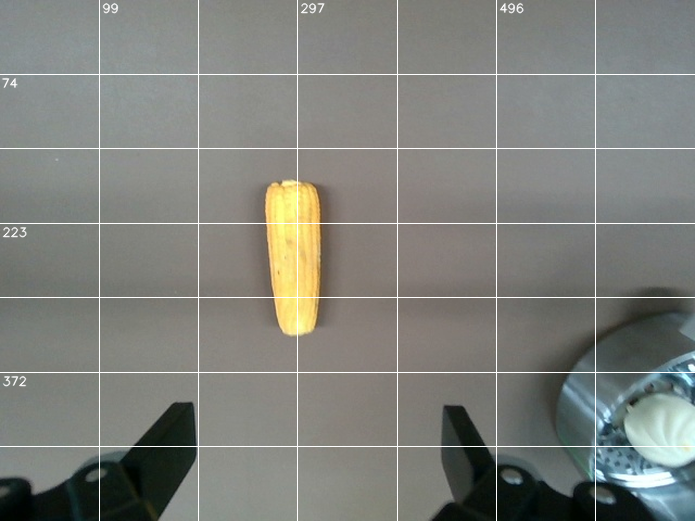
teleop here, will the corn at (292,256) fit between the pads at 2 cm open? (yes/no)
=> No.
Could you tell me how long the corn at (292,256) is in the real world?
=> 15.5 cm.
